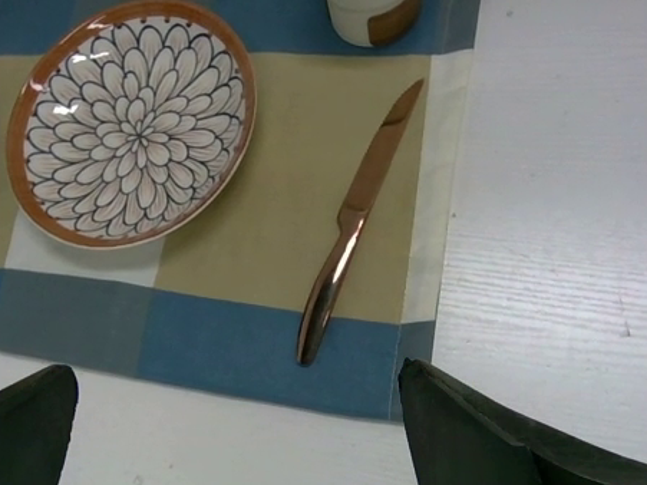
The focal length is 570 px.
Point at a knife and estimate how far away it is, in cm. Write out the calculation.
Position in the image: (376, 161)
Opposite edges: (297, 360), (403, 92)
Size in pixels = sqrt((403 - 297)^2 + (360 - 92)^2) = 288 px
Real size ≈ 20.2 cm
Depth = focal length * real size / size in pixels = 570 * 20.2 / 288 = 40.0 cm
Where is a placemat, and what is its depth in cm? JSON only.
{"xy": [194, 309], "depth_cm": 40.3}
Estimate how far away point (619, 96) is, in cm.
35.9
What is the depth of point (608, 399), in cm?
32.4
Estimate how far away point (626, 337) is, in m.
0.328
